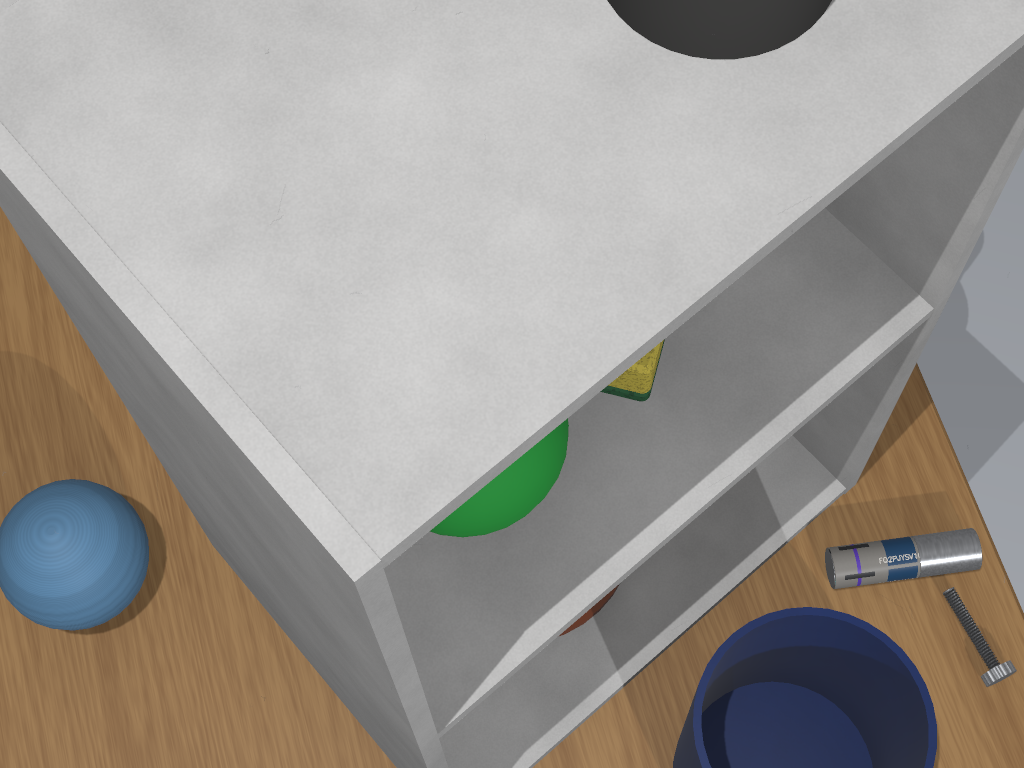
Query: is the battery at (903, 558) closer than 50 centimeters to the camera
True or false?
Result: false
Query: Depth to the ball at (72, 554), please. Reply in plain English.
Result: The depth is 67.7 centimeters.
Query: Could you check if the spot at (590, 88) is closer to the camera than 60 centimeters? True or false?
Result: true
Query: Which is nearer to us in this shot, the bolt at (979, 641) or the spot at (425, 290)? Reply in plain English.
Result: The spot at (425, 290), by the look of it.
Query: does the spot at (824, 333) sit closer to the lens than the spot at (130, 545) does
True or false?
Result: true
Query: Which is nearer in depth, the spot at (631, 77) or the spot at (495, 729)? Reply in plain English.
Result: That would be the spot at (631, 77).
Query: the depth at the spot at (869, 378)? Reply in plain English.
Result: About 64.5 centimeters from the camera.
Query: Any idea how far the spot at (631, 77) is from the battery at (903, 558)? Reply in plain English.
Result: Roughly 38.3 centimeters.
